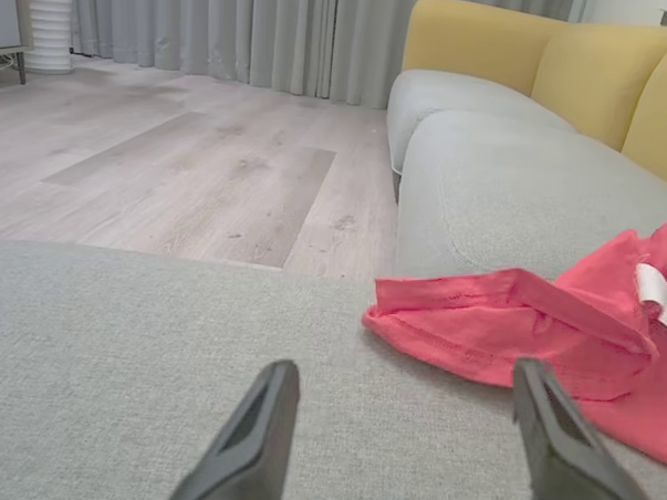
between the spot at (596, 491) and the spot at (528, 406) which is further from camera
the spot at (528, 406)

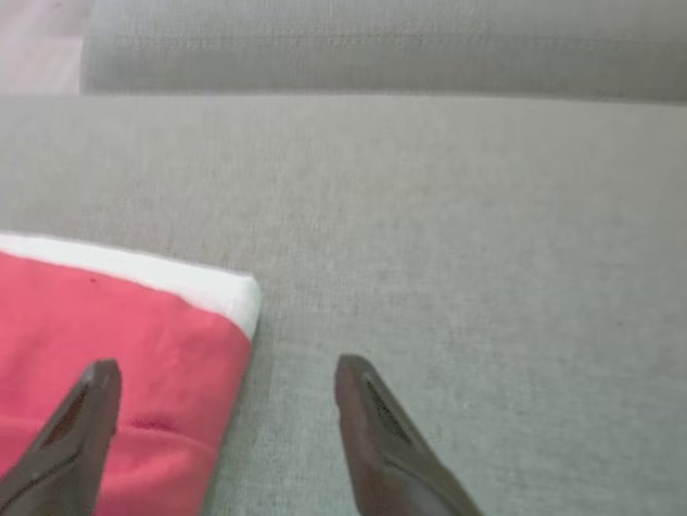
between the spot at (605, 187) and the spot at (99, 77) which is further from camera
the spot at (99, 77)

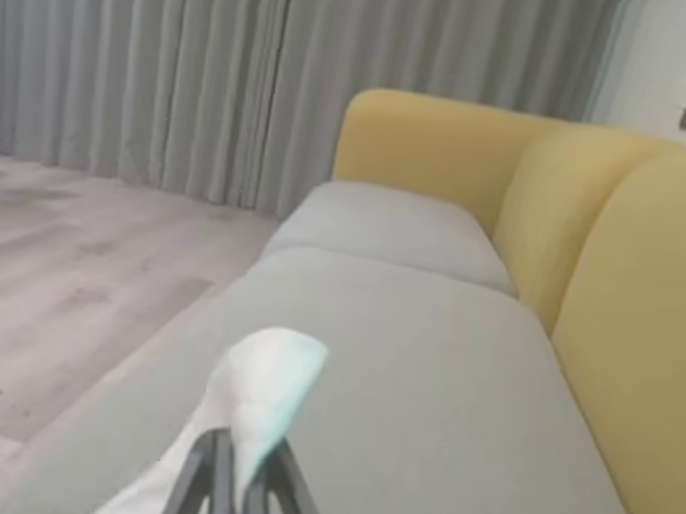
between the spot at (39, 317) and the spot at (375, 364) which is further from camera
the spot at (39, 317)

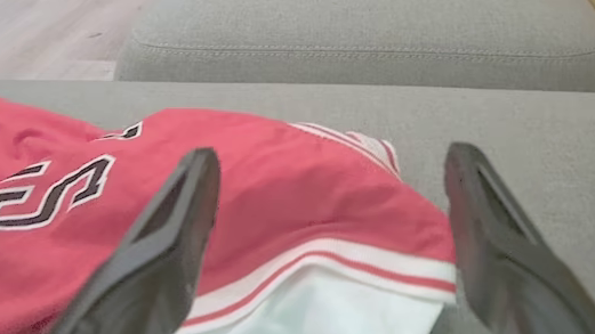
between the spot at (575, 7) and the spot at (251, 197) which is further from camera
the spot at (575, 7)

